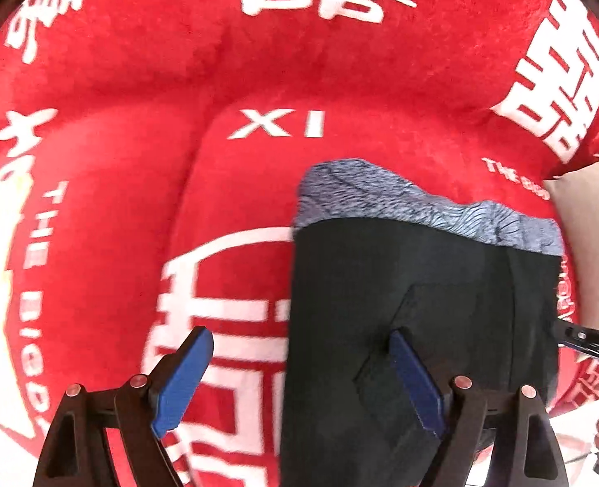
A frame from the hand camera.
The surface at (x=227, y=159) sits 0.244m from the camera.
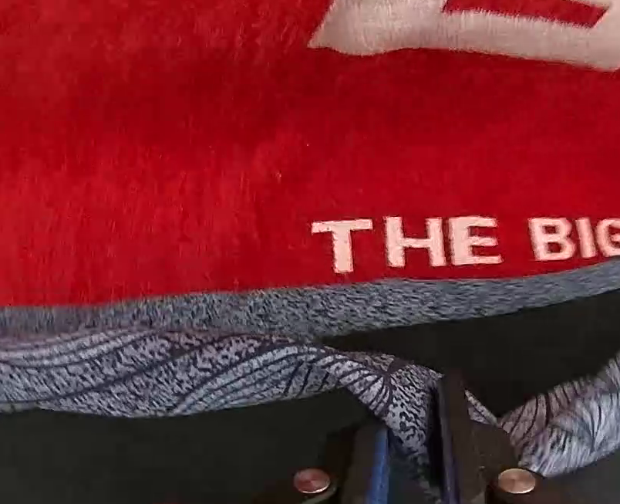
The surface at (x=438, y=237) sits 0.215m from the camera.
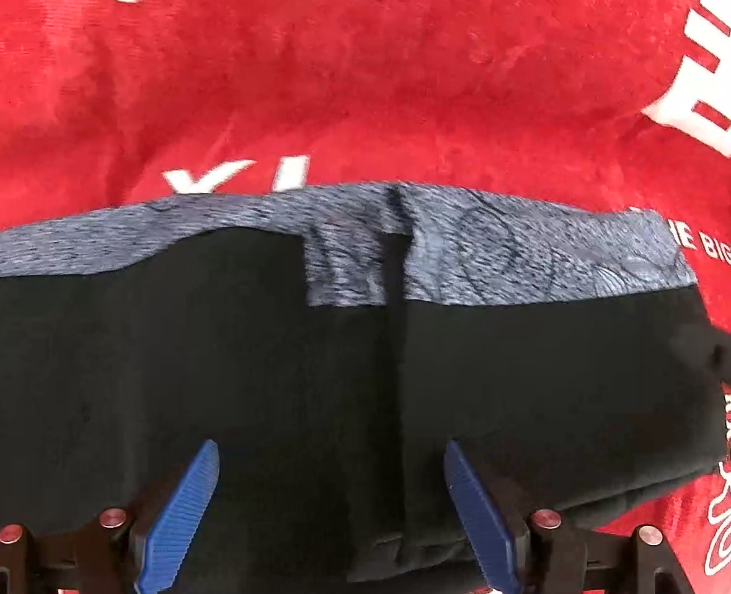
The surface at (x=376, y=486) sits 0.120m from the camera.
